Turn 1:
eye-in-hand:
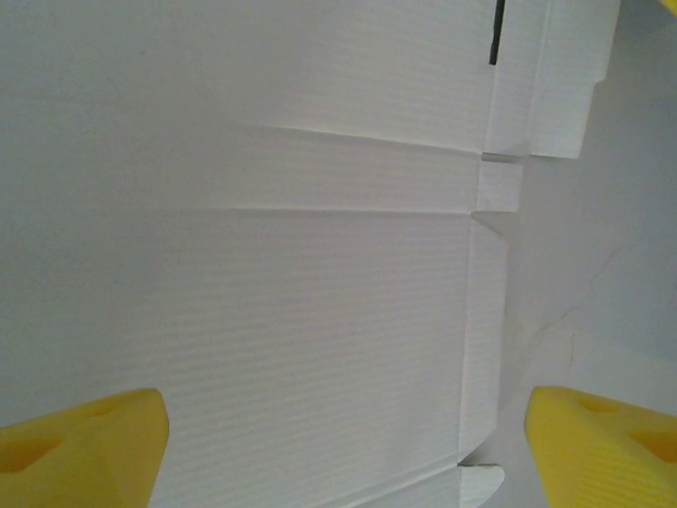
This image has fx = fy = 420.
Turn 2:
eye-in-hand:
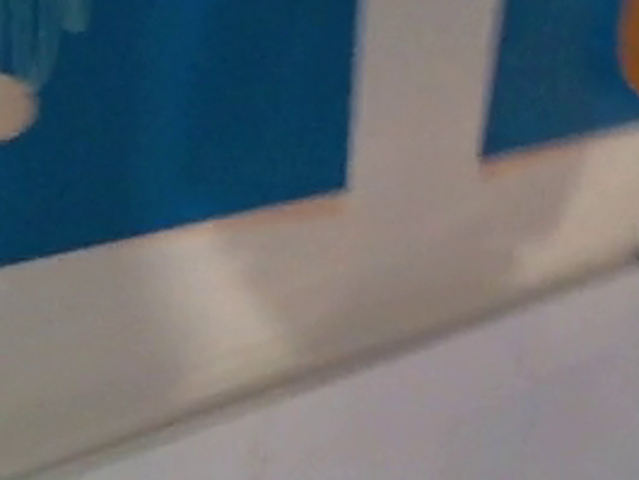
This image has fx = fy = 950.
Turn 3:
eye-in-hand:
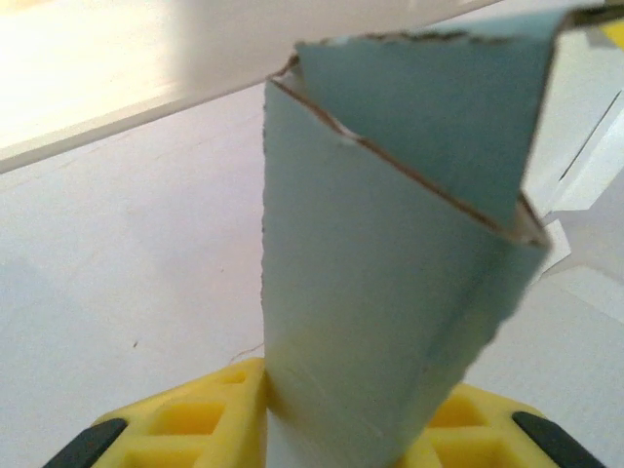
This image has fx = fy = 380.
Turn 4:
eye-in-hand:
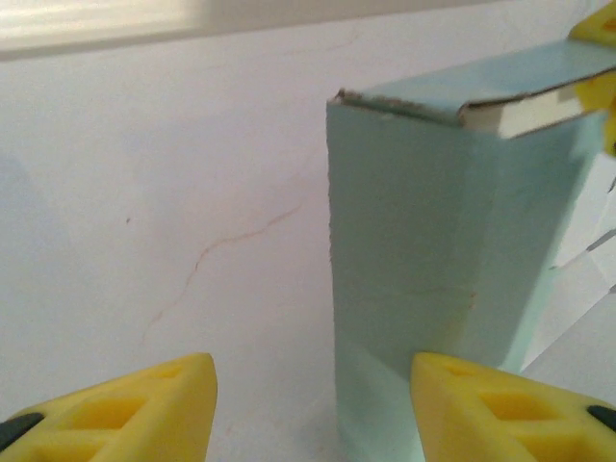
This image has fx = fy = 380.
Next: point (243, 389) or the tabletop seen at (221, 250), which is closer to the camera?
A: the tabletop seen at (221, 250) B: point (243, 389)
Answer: B
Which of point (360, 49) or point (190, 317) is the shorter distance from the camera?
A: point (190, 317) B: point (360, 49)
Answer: A
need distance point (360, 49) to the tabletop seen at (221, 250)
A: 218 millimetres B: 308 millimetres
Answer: B
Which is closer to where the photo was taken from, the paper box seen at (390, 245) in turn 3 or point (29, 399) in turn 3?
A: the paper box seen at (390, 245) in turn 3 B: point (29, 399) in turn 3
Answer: A
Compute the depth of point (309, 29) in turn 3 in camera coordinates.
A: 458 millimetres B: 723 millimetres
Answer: A
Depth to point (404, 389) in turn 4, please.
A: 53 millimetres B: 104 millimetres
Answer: B
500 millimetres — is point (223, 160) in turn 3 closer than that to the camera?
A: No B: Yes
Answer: B
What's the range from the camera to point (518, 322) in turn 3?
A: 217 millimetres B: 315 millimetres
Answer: A
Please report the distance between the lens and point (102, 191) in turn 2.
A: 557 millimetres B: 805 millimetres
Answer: A
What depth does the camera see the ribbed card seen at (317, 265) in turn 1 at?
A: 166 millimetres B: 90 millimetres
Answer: A
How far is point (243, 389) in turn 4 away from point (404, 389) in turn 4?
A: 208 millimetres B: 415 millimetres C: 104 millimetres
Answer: C
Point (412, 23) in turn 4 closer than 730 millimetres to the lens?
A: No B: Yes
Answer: B
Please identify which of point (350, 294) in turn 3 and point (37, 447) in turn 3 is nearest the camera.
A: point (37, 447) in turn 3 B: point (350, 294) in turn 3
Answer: B
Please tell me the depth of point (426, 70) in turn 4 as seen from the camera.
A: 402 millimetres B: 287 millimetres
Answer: A
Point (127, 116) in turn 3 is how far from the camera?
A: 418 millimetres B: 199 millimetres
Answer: A
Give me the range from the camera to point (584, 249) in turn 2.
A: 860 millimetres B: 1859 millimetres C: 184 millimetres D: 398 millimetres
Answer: A
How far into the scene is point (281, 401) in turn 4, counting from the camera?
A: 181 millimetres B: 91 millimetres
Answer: A
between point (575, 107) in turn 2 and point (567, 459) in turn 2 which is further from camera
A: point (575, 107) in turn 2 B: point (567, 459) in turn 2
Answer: A
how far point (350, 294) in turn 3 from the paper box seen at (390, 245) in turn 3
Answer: 13 millimetres.
